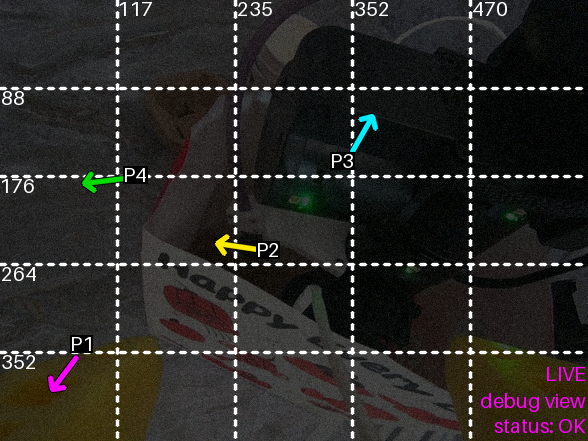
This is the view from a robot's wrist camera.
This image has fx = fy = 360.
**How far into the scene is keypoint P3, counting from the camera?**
109 mm

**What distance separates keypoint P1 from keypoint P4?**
383 mm

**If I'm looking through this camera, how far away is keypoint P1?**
71 mm

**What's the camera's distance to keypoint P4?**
396 mm

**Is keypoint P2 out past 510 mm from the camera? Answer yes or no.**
no

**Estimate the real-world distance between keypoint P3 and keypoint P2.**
287 mm

